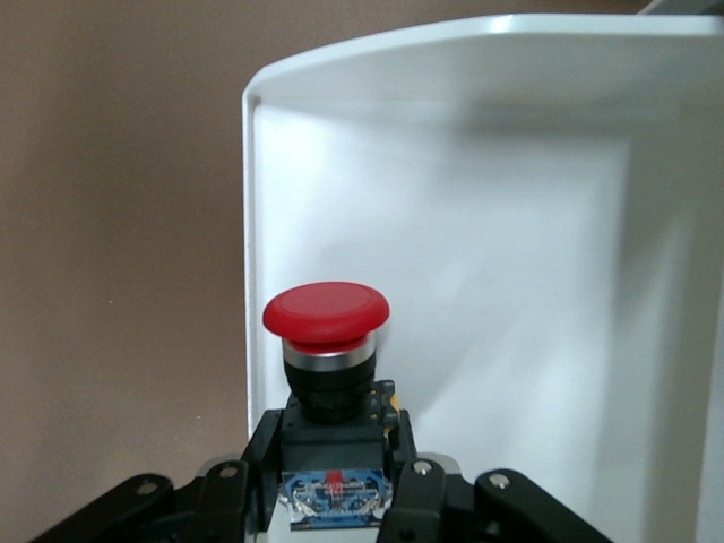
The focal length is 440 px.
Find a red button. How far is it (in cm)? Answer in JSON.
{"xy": [322, 317], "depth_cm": 13.1}
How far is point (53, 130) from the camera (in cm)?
31.3
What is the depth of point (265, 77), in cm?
14.3
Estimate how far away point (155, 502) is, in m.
0.10
